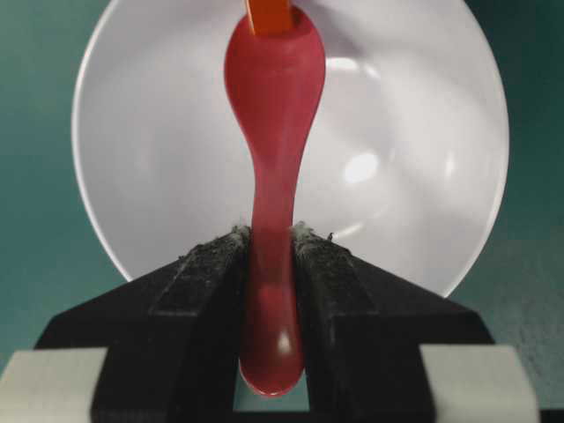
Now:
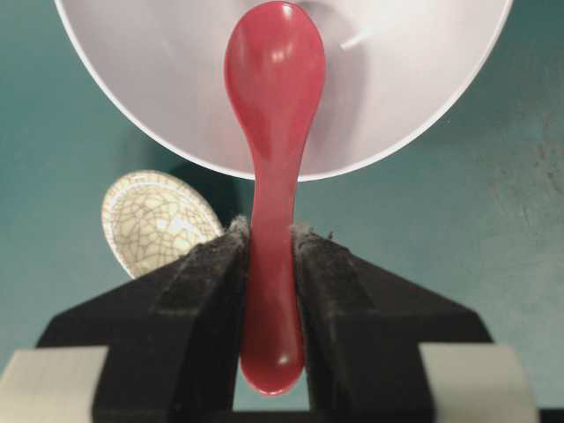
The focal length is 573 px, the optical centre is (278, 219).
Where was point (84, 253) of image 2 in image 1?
hidden
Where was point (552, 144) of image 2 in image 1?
[532, 328]
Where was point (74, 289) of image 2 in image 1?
out of view
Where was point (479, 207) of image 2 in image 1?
hidden
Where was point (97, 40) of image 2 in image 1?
[112, 211]
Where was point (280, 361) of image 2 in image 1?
moved
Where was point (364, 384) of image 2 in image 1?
on the gripper
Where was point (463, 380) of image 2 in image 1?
on the gripper
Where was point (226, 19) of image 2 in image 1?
[232, 192]
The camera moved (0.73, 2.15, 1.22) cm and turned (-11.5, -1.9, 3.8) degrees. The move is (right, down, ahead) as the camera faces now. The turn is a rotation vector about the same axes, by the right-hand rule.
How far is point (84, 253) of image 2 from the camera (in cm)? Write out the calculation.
Match in image 1: hidden, so can't triangulate
Estimated depth ≈ 33.5 cm
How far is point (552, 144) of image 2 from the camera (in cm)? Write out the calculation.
Match in image 1: (532, 328)
Lens distortion: small
Without the rotation = (532, 328) rotated by (11.5, 1.9, -3.8) degrees = (554, 195)
Parallax in y = 195 − 144 = 51 px
Pixels from centre = 195 − 219 = -24 px
Depth = (focal length × move down − pixels from centre × move ahead) ÷ parallax = (573 × 2.15 − (-24) × 1.22) ÷ 51 = (1231.95 − (-29.28)) ÷ 51 = 1261.23 ÷ 51 = 24.7 cm
